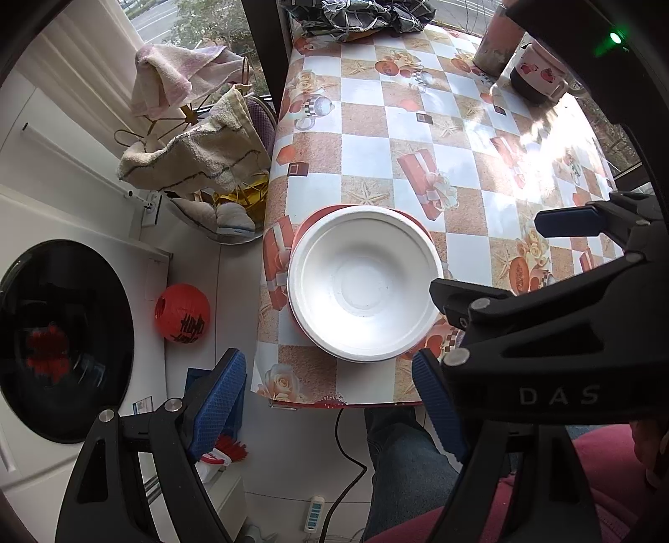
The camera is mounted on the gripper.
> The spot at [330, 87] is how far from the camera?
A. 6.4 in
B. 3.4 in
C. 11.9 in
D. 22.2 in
C. 11.9 in
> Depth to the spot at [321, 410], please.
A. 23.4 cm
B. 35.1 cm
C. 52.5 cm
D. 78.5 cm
D. 78.5 cm
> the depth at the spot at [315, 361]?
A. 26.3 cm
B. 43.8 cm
A. 26.3 cm
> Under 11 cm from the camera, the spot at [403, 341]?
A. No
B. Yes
A. No
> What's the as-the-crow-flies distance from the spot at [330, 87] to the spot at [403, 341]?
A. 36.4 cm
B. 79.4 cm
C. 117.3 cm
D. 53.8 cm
A. 36.4 cm
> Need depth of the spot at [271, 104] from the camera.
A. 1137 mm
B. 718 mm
B. 718 mm
